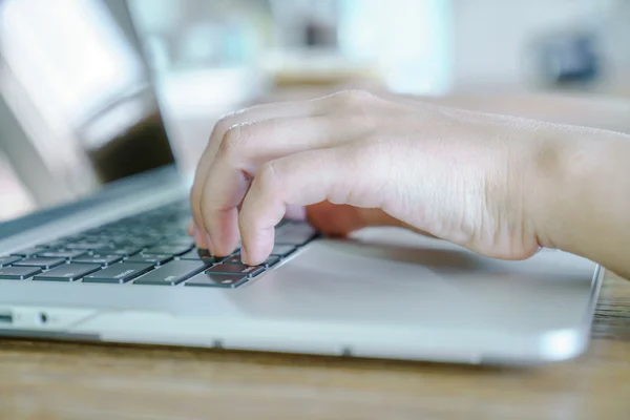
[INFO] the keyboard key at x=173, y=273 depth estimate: 292 mm
